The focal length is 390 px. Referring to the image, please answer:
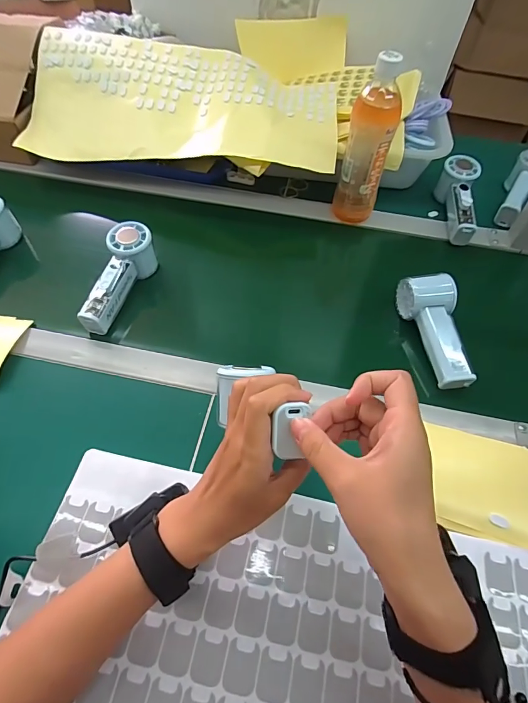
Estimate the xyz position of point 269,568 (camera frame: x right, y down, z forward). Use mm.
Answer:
(5, 193, 344)

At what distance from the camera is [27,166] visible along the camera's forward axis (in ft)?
2.203

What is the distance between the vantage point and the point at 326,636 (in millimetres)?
322

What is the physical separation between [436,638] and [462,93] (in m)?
2.383

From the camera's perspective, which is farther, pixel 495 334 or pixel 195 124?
pixel 495 334

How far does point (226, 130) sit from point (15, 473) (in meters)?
0.536

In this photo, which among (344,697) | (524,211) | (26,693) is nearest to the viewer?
(26,693)

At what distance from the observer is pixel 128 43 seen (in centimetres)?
63.4

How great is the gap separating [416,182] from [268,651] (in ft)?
2.262

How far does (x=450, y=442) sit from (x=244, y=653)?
0.911 feet

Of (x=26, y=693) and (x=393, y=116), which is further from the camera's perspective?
(x=393, y=116)

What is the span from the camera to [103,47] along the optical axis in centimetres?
62.8

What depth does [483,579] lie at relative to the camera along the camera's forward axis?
0.351 meters

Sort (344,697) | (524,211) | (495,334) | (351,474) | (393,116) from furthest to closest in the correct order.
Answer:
1. (495,334)
2. (524,211)
3. (393,116)
4. (344,697)
5. (351,474)

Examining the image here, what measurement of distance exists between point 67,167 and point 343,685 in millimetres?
809

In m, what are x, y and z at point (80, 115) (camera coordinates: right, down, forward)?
(-0.291, -0.375, 0.616)

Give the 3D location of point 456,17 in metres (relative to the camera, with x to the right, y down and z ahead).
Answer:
(0.322, -0.558, 0.648)

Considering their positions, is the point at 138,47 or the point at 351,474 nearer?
the point at 351,474

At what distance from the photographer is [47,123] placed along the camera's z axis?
0.619 m

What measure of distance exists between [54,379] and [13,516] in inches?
6.06

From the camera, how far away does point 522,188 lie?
0.628 m

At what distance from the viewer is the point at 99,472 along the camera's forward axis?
386 mm

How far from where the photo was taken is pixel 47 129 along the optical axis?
615 millimetres
